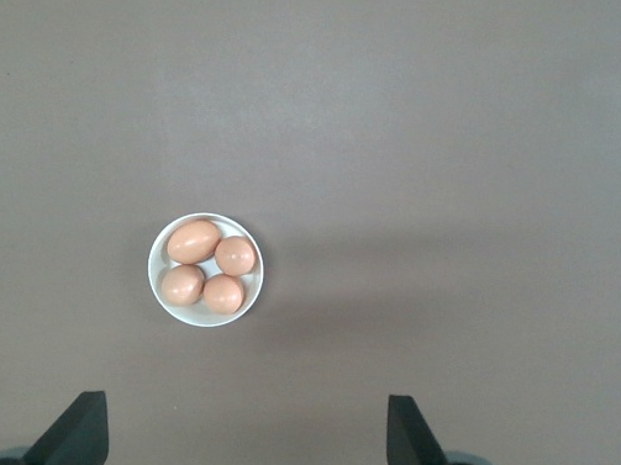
Prompt: sideways + vertical offset from gripper axis to the egg located at 194,242
Answer in a sentence.
Response: Adjust 78 mm left and 11 mm up.

Prompt: Fingertips to the bowl located at 199,316: how far? Tell me briefly.
Response: Close to 349 mm.

Prompt: By how much should the gripper move forward to bring its tips level with the egg located at 194,242? Tell me briefly.
Response: Approximately 334 mm.

